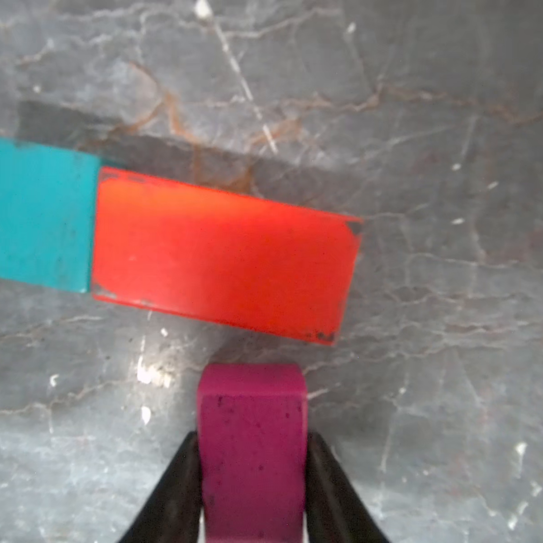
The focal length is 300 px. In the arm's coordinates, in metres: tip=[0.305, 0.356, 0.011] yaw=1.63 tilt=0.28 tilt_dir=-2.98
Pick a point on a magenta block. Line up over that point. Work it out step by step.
Magenta block: at (252, 446)
Spot straight below the gripper: (259, 445)
Error right in the picture ~ -0.001 m
Error up in the picture ~ 0.011 m
Picture right, in the arm's axes = (cos(yaw), sin(yaw)) = (cos(1.63), sin(1.63)) = (-0.059, 0.998)
Picture up, in the arm's axes = (-sin(yaw), cos(yaw)) = (-0.998, -0.059)
Move = error right * picture right + error up * picture up = -0.001 * (-0.059, 0.998) + 0.011 * (-0.998, -0.059) = (-0.011, -0.002) m
Target = tip + move = (0.305, 0.356) + (-0.011, -0.002) = (0.294, 0.354) m
Distance to move = sqrt((-0.011)**2 + (-0.002)**2) = 0.011 m
Lined up already (within 0.02 m)? 0.011 < 0.02, so yes
